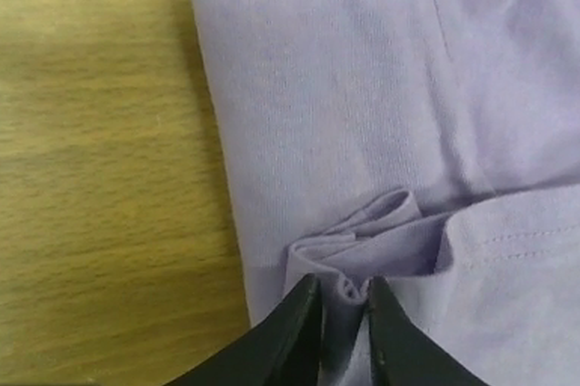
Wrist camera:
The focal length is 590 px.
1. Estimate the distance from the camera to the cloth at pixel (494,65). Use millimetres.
179 millimeters
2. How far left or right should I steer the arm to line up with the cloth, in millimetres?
Right by 45 millimeters
